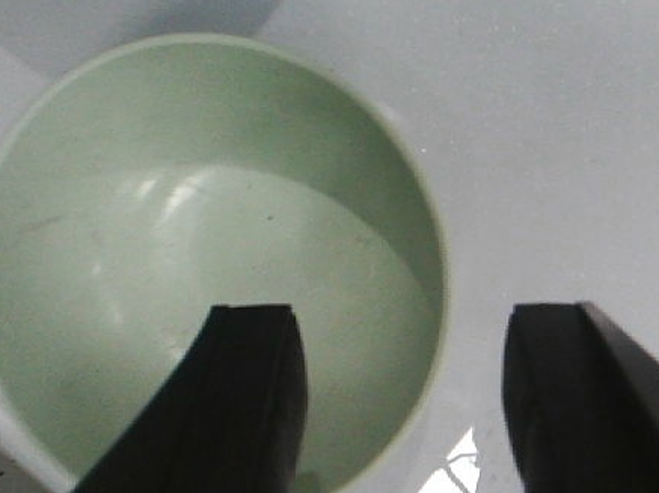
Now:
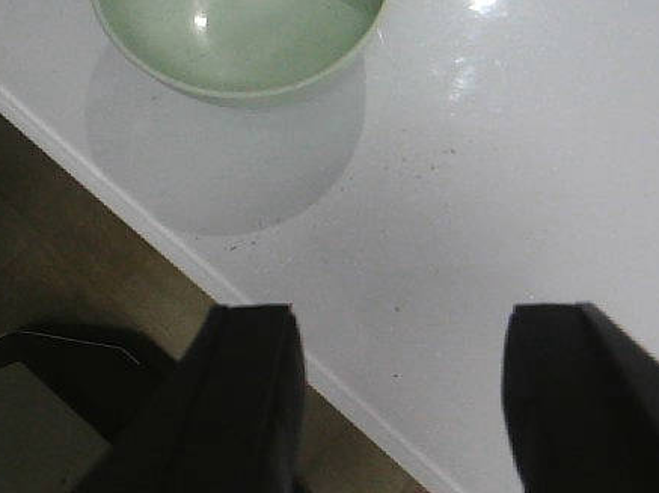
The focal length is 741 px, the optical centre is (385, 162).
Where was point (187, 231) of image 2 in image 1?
out of view
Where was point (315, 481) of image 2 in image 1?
hidden
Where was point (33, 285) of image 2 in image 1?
hidden
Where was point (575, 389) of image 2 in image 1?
on the gripper
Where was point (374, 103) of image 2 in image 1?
[442, 374]
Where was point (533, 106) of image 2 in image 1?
out of view
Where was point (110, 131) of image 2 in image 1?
hidden
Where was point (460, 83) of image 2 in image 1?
hidden
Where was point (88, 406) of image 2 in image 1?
hidden
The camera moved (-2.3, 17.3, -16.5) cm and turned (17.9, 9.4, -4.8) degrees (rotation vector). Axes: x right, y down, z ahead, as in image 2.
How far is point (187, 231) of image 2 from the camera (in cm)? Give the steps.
Same point in image 1: out of view, so can't triangulate
Estimated depth ~ 35.2 cm
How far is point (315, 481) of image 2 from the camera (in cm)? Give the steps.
Same point in image 1: hidden, so can't triangulate
Estimated depth ~ 105.9 cm
